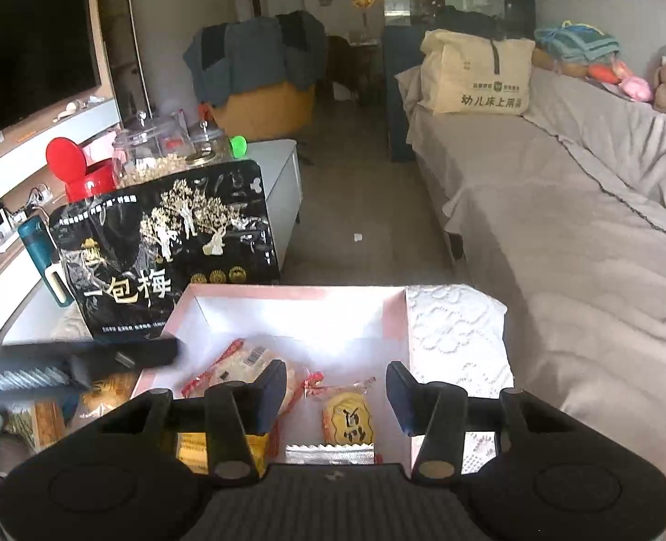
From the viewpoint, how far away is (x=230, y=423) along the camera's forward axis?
0.230ft

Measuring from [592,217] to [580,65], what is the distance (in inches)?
36.27

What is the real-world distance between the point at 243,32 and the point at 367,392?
1.79 m

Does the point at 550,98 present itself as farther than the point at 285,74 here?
No

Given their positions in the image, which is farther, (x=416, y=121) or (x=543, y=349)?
(x=416, y=121)

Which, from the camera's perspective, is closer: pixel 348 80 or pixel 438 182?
pixel 438 182

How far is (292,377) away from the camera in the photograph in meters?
0.27

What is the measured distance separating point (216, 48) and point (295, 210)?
40.62 inches

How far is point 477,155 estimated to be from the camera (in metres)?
0.97

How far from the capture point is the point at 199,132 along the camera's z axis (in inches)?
39.84

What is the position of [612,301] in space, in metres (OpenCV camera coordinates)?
(0.443, 0.043, 0.415)

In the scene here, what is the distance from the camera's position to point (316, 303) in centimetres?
28.7

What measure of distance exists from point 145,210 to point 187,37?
11.349ft

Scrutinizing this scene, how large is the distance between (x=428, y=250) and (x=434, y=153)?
0.39 m

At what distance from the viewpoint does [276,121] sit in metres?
1.82

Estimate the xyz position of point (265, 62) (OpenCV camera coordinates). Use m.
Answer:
(-0.341, -1.060, 1.503)

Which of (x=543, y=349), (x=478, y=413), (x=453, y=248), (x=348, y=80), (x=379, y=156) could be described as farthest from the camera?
(x=348, y=80)

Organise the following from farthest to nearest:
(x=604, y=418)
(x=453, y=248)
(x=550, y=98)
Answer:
1. (x=550, y=98)
2. (x=453, y=248)
3. (x=604, y=418)

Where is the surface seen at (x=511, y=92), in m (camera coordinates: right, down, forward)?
(0.817, -0.828, 1.285)

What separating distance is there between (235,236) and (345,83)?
3634 millimetres

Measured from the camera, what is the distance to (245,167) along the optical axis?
0.29 m

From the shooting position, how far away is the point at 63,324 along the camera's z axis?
0.36 m

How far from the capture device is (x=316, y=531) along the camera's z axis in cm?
4.1
